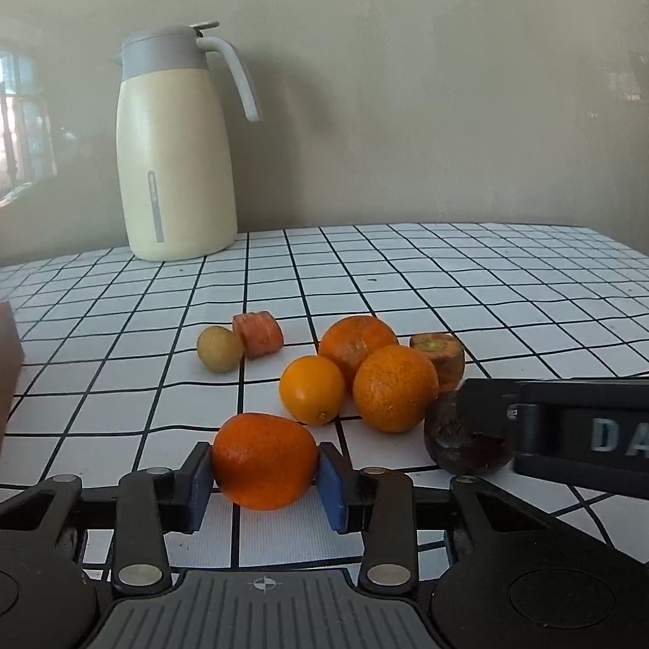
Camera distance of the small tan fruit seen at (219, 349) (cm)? The depth of the small tan fruit seen at (219, 349) is 24.1 cm.
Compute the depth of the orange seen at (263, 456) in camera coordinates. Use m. Looking through the camera, the orange seen at (263, 456) is about 0.132 m away.
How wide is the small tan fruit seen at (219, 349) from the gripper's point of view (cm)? The width of the small tan fruit seen at (219, 349) is 2.9 cm.
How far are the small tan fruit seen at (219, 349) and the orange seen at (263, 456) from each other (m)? Measured in 3D, the distance from the small tan fruit seen at (219, 349) to the orange seen at (263, 456) is 0.117 m.
